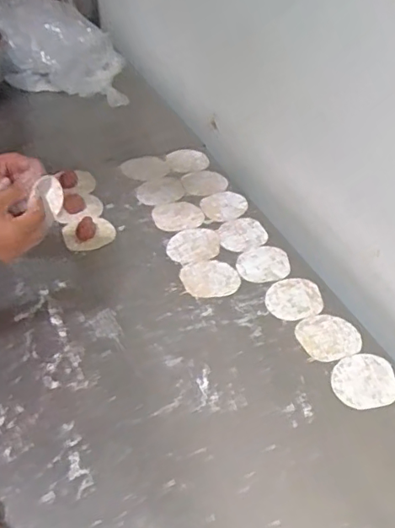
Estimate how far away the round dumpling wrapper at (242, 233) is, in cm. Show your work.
Edges: (220, 244), (265, 230)
Real span ~ 8.1 cm
Apparent span = sqrt((265 - 220)**2 + (244 - 230)**2) = 47 px
Focal length ~ 530 px
Depth = focal length * real span / apparent span = 530 * 8.1 / 47 = 91.3 cm
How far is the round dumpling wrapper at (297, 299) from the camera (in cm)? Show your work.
Edges: (264, 299), (323, 300)
Real span ~ 8.7 cm
Apparent span = sqrt((323 - 264)**2 + (300 - 299)**2) = 59 px
Depth = focal length * real span / apparent span = 530 * 8.7 / 59 = 78.2 cm
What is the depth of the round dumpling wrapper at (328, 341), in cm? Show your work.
Edges: (295, 337), (361, 337)
Real span ~ 9.1 cm
Apparent span = 361 - 295 = 66 px
Depth = focal length * real span / apparent span = 530 * 9.1 / 66 = 73.1 cm
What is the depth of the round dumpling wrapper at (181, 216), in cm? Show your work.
Edges: (153, 221), (203, 212)
Real span ~ 8.7 cm
Apparent span = sqrt((203 - 153)**2 + (221 - 212)**2) = 51 px
Depth = focal length * real span / apparent span = 530 * 8.7 / 51 = 90.4 cm
